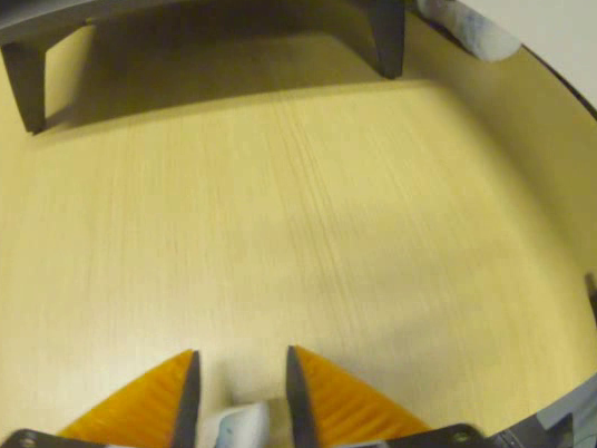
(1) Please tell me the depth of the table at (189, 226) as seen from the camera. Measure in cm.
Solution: 21.2 cm.
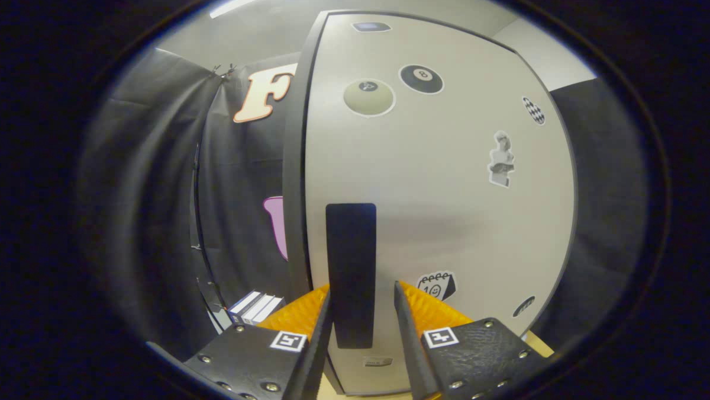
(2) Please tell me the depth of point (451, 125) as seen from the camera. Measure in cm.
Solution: 11.6 cm.
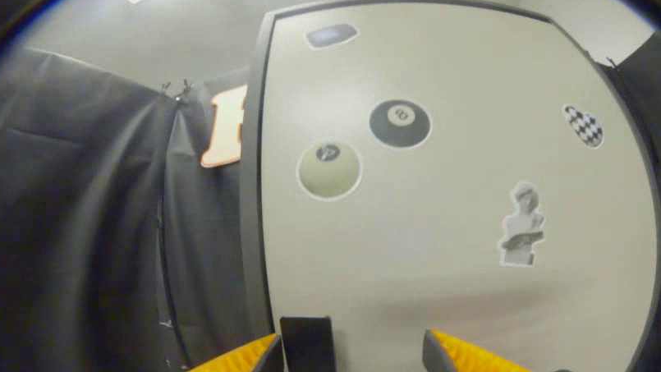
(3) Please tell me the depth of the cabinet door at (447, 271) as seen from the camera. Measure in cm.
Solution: 13.7 cm.
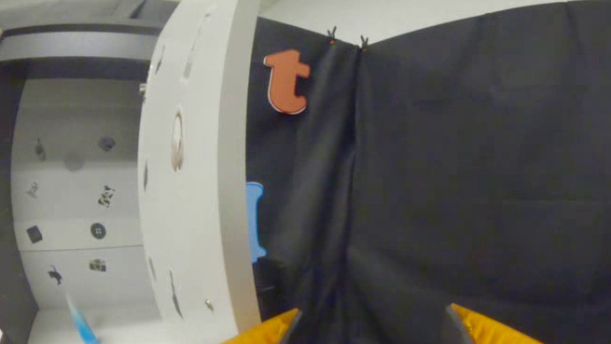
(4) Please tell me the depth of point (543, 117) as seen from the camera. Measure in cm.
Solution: 48.4 cm.
